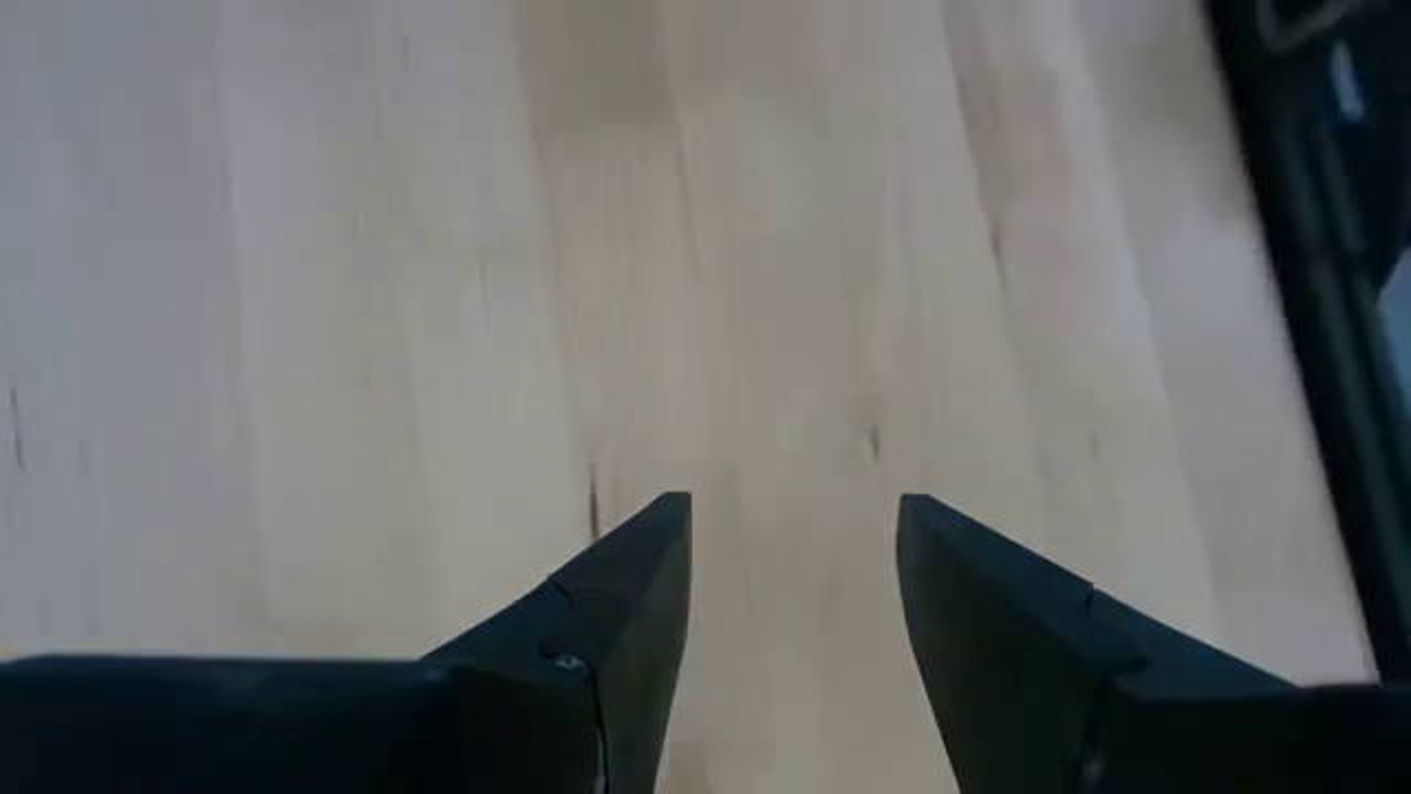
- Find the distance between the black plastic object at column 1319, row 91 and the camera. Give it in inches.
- about 9.0 inches
